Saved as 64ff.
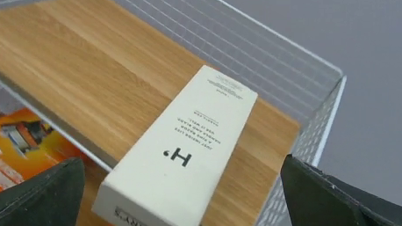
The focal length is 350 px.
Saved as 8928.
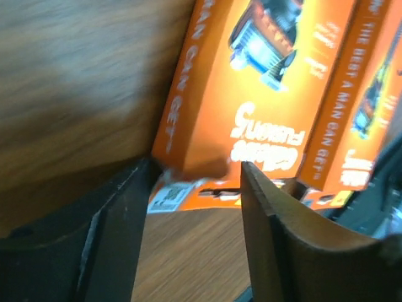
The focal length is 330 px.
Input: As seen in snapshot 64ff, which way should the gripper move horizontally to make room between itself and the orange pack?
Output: Right
